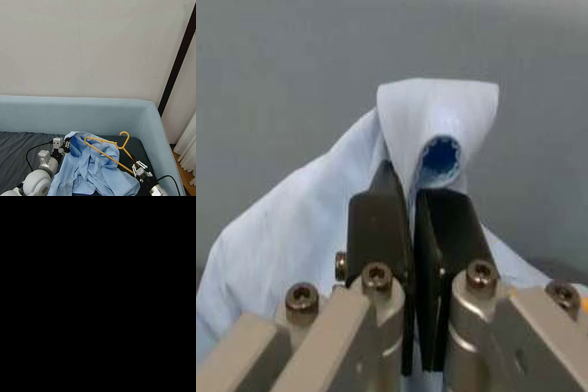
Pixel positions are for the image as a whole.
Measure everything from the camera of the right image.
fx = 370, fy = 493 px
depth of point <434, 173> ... 12.9 centimetres
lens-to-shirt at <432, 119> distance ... 12.0 centimetres
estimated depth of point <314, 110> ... 52.2 centimetres
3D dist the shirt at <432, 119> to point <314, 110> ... 42.7 centimetres
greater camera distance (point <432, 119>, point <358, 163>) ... point <358, 163>
